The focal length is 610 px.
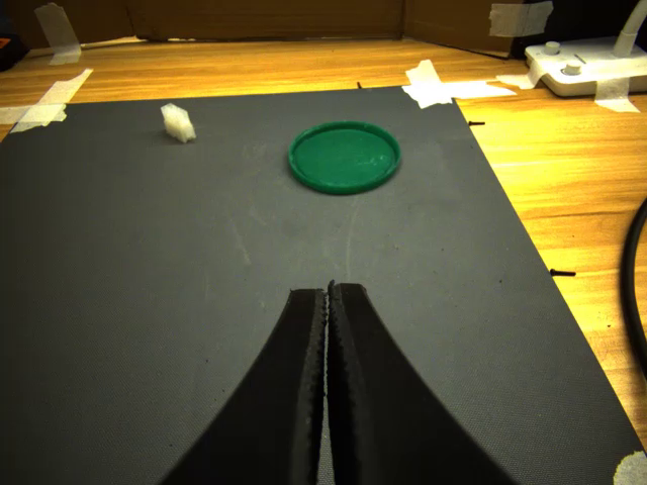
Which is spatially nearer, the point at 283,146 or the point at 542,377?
the point at 542,377

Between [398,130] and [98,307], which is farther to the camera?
[398,130]

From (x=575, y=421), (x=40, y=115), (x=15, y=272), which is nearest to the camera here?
(x=575, y=421)

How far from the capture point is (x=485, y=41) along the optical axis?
1.917ft

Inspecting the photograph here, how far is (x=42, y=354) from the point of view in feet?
0.998

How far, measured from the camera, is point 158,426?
270 millimetres

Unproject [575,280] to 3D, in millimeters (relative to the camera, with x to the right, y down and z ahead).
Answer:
(137, 21, 336)

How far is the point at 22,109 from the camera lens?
51.5 centimetres

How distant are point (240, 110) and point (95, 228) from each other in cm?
15.5

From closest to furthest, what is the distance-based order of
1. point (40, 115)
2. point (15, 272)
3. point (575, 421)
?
point (575, 421) < point (15, 272) < point (40, 115)

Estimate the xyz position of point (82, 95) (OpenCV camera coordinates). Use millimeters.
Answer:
(-208, -127, 534)

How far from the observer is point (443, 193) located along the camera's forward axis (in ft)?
1.269

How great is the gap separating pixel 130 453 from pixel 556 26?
0.505 m

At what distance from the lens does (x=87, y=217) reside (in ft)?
1.251

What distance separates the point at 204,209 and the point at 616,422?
251 mm

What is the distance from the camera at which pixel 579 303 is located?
32.3cm

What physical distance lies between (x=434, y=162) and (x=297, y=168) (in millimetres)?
91

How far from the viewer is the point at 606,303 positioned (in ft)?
1.064

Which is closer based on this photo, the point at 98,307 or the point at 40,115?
the point at 98,307

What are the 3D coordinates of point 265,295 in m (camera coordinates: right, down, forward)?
(-0.031, 0.029, 0.328)

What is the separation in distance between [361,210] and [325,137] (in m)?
0.099

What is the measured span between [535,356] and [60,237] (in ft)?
0.901

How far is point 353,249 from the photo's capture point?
0.349 metres
